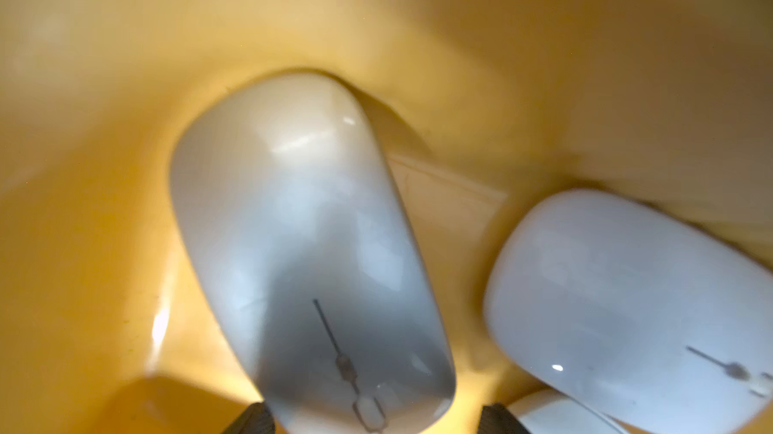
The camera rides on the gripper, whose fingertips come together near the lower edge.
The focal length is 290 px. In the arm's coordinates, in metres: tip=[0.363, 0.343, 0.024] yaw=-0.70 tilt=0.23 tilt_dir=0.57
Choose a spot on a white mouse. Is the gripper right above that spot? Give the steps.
White mouse: at (628, 309)
Going straight down, the gripper lands at: (382, 419)
Offset right in the picture ≈ 0.069 m
Offset up in the picture ≈ 0.038 m
Picture right, in the arm's axes = (cos(yaw), sin(yaw)) = (cos(-0.70), sin(-0.70)) = (0.765, -0.644)
Picture up, in the arm's axes = (-sin(yaw), cos(yaw)) = (0.644, 0.765)
Move = offset right · picture right + offset up · picture up = 0.069 · (0.765, -0.644) + 0.038 · (0.644, 0.765) = (0.077, -0.015) m
New position = tip + move = (0.363, 0.343) + (0.077, -0.015) = (0.440, 0.328) m
Distance to move = √(0.077² + (-0.015)²) = 0.078 m
Lined up (within 0.02 m)? 0.078 ≥ 0.02, so no
